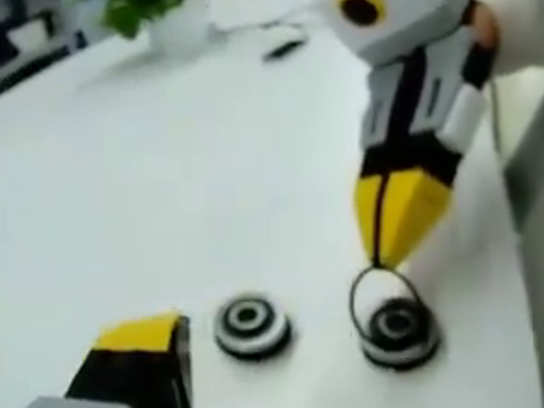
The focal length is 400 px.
(1) Estimate the camera's range to the spot at (392, 6). Reply in plain English.
Solution: Roughly 18.2 centimetres from the viewpoint.
(2) i need the depth for the spot at (278, 397)
Reply in plain English.
Solution: Estimated at 19.3 centimetres.
(3) depth of the spot at (73, 340)
Reply in plain English.
Solution: Roughly 24.3 centimetres.
(4) Is distance camera to the spot at (451, 204) smaller than 20 centimetres?
Solution: no
(5) What's the distance between the spot at (73, 340) and the spot at (334, 183)? Reply in plain English.
Solution: Looks like 24.5 centimetres.
(6) How much further from the lens than the spot at (444, 341) is the spot at (334, 183)? Reply in plain English.
Solution: Around 14.0 centimetres, I think.
(7) Give me the depth of the spot at (41, 295). Reply in plain English.
Solution: It's 28.3 centimetres away.
(8) How far from the spot at (392, 6) is the spot at (41, 295)? Reply in plain English.
Solution: Close to 32.9 centimetres.
